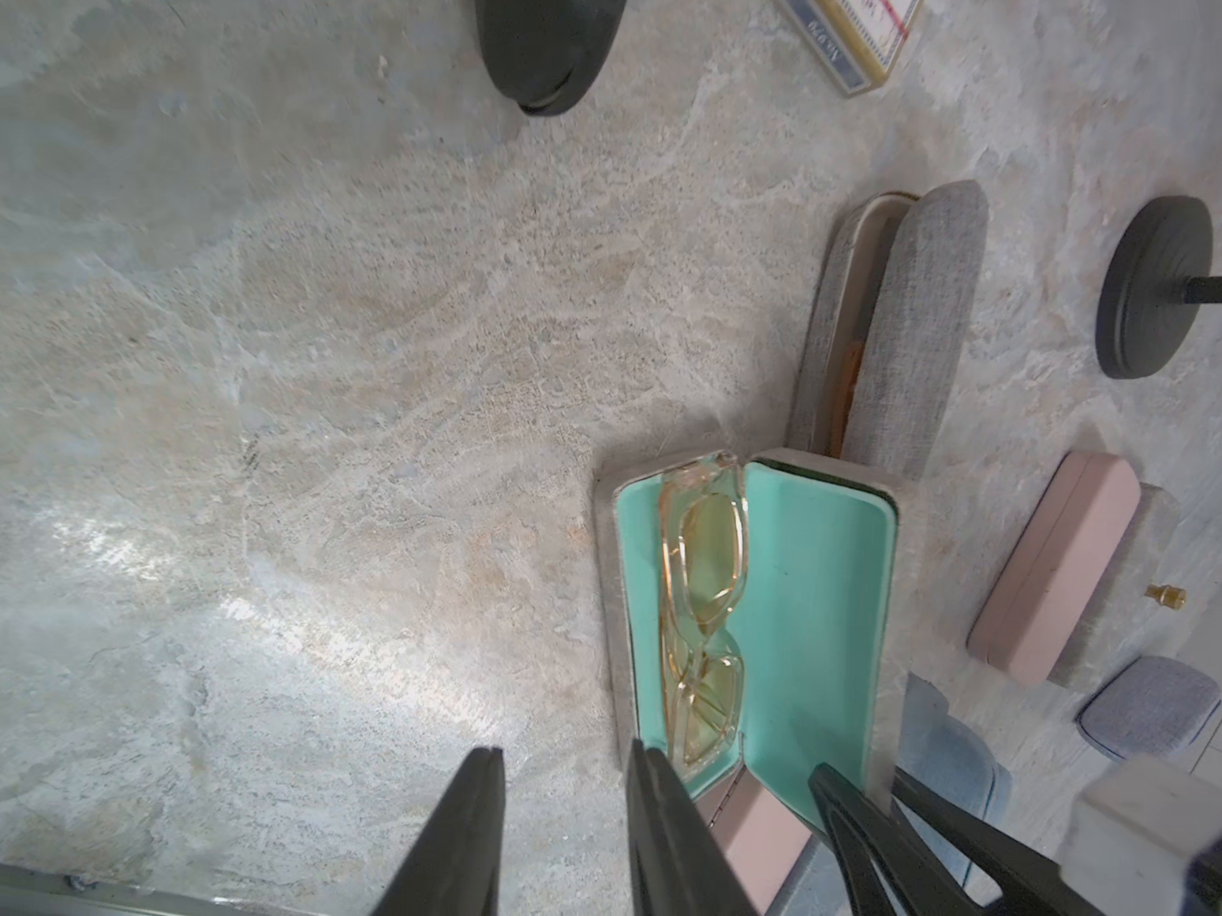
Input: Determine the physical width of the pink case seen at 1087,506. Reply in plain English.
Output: For the pink case seen at 1087,506, the width is 0.067m.
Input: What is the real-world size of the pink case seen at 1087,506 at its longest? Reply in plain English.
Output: End to end, the pink case seen at 1087,506 spans about 0.159m.
